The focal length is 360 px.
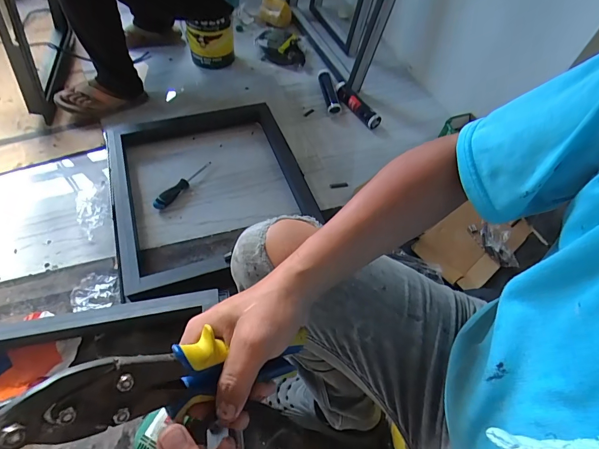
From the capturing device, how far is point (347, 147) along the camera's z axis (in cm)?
115.4

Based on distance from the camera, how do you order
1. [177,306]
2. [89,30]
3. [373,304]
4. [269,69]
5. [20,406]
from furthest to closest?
[269,69]
[89,30]
[177,306]
[373,304]
[20,406]

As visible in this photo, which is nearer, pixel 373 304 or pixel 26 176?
pixel 373 304

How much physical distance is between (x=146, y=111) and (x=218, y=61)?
1.225ft

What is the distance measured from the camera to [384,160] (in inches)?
45.64

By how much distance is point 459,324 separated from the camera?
1.410 feet

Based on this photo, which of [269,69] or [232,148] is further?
[269,69]

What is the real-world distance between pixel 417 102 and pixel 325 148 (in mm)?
461

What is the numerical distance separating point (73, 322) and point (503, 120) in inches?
31.03

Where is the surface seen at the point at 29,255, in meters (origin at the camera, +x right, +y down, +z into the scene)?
(-0.650, 0.075, 0.861)

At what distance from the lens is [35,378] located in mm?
682

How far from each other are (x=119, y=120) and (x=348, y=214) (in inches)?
41.81

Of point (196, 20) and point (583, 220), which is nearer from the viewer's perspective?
point (583, 220)

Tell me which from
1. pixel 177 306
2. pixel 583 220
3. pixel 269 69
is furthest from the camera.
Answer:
pixel 269 69

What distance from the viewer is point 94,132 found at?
1089 mm

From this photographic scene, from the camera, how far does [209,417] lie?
0.25 m

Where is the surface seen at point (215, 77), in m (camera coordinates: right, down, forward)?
(-0.316, -0.553, 1.340)

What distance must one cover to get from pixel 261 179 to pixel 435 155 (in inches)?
28.67

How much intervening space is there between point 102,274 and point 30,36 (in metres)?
1.19

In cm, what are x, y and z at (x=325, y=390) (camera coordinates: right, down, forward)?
(4.1, 26.3, 56.2)

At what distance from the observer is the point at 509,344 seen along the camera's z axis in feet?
0.95

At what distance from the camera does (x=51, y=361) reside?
69.6 centimetres

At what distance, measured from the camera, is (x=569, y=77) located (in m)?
0.28
